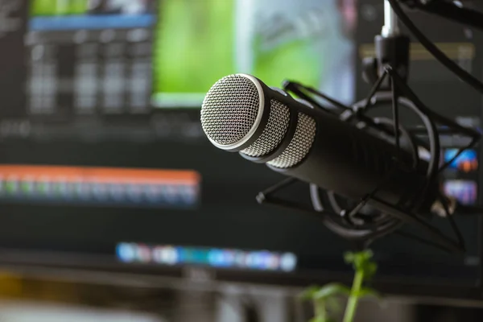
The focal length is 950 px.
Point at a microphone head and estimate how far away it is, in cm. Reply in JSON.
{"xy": [246, 117], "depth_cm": 61.1}
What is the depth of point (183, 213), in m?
1.233
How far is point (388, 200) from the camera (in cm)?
71.2
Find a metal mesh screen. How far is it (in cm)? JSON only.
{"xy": [229, 109], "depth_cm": 61.6}
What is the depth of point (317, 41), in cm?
116.0
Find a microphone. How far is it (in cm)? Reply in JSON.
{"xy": [313, 145], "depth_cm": 65.7}
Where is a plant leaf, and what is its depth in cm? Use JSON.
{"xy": [332, 291], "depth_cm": 93.2}
